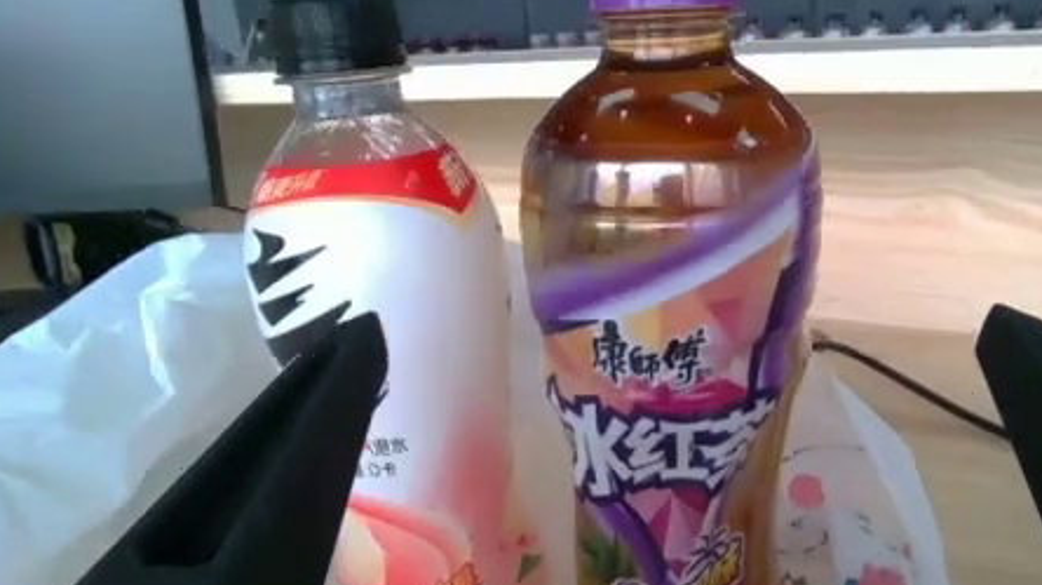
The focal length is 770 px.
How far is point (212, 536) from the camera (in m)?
0.08
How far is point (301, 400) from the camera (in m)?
0.10
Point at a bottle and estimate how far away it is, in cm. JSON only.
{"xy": [672, 186], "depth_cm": 13.9}
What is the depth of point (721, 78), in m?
0.14
